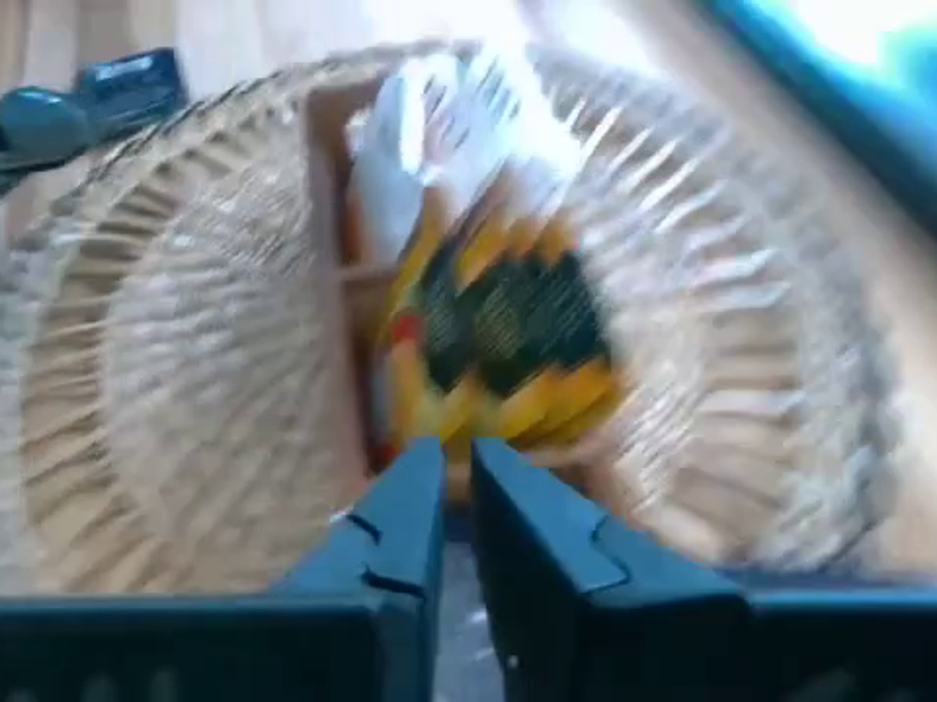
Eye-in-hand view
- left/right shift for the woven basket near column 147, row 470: left: 10.8 cm
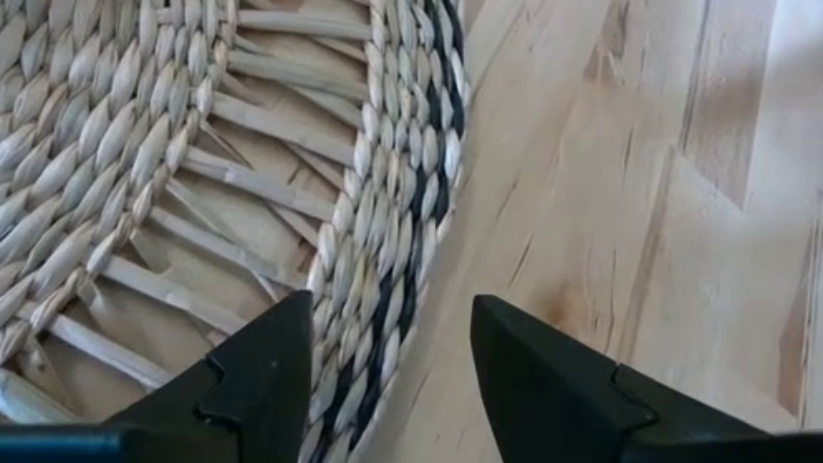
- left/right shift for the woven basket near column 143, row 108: left: 5.4 cm
